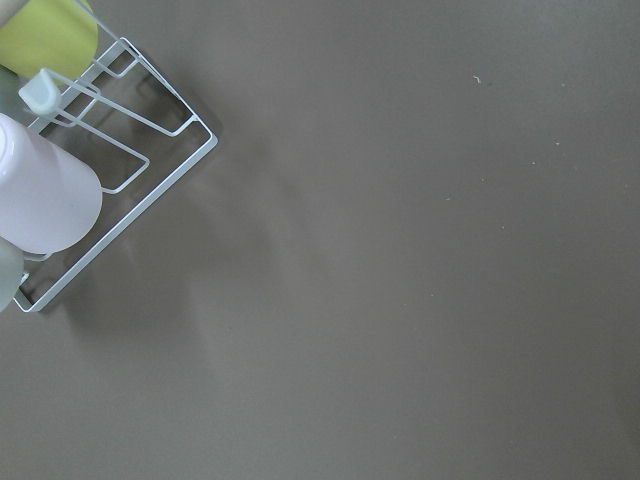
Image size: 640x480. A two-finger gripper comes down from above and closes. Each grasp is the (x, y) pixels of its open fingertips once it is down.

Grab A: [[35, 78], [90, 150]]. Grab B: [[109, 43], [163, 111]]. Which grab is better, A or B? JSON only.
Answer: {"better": "A", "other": "misses"}

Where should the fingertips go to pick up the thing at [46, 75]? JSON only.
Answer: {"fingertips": [[54, 134], [98, 87]]}

